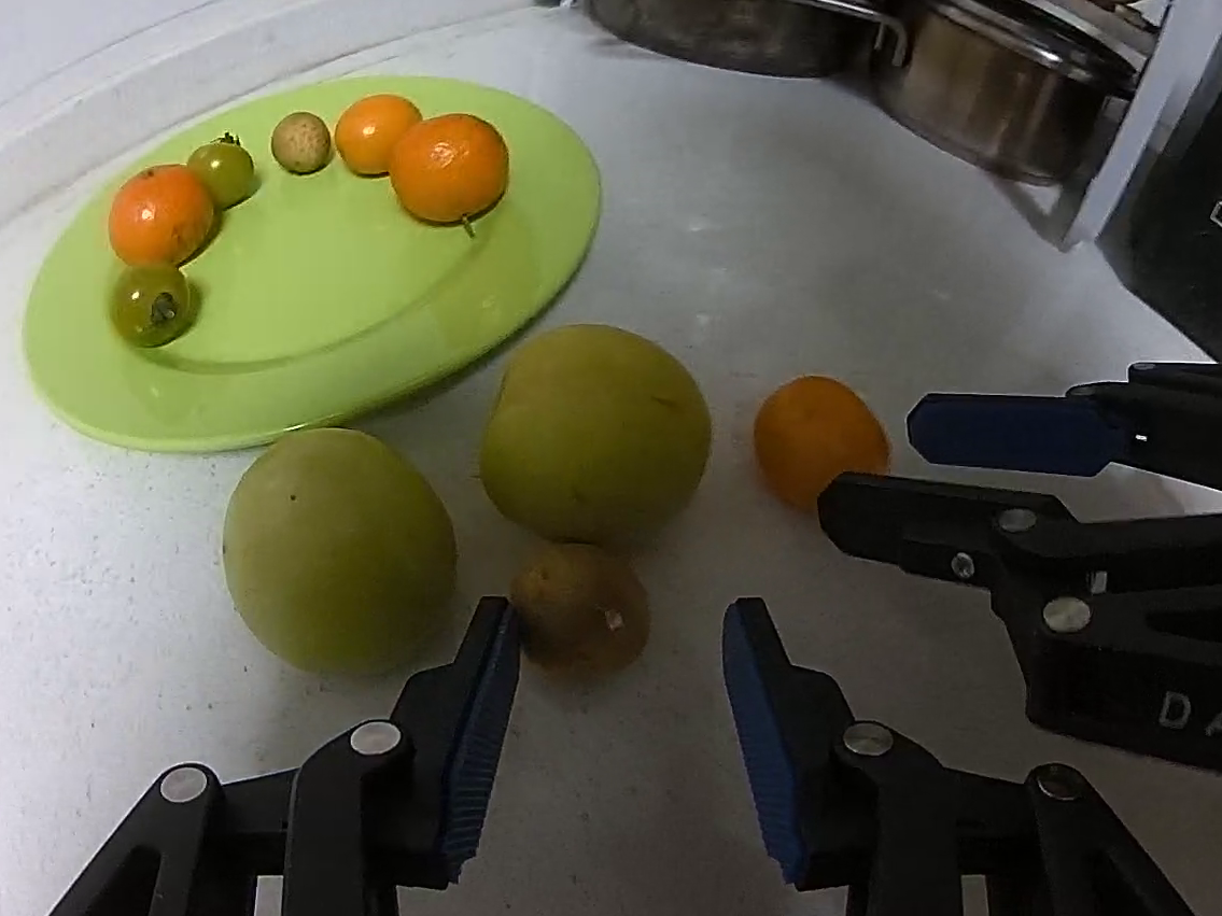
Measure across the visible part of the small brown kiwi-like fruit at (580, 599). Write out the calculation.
Physical size ~ 2.7 cm
Opposite edges: (566, 545), (602, 677)
Size in pixels = sqrt((602 - 566)**2 + (677 - 545)**2) = 137 px
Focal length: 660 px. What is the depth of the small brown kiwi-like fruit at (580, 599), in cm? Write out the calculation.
Depth = focal length * physical size / size in pixels = 660 * 2.7 / 137 = 13.0 cm
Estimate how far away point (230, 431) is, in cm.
14.4
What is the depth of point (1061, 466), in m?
0.133
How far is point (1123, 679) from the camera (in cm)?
6.0
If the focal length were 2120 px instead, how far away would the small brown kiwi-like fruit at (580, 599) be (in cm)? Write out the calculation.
Depth = focal length * physical size / size in pixels = 2120 * 2.7 / 137 = 41.8 cm
